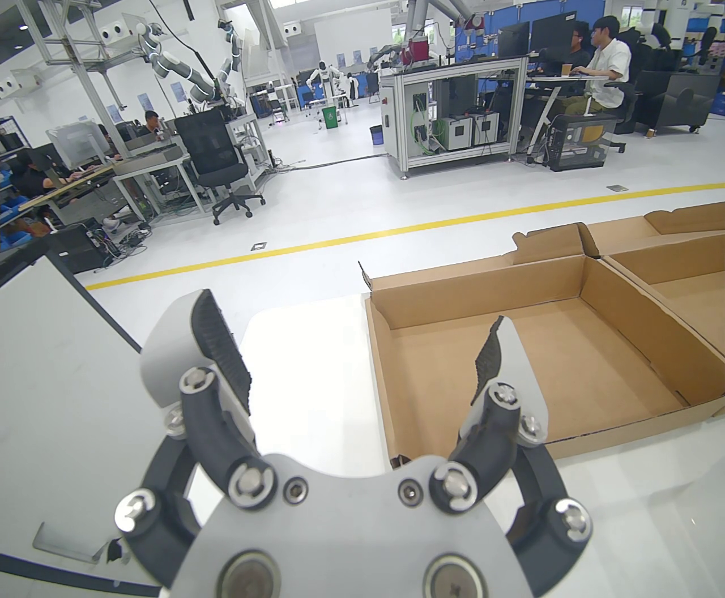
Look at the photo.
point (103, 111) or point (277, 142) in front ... point (103, 111)
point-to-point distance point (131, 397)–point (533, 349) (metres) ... 0.68
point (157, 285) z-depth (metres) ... 2.19
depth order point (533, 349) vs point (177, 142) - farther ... point (177, 142)
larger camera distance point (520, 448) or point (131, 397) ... point (131, 397)
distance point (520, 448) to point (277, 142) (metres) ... 6.28
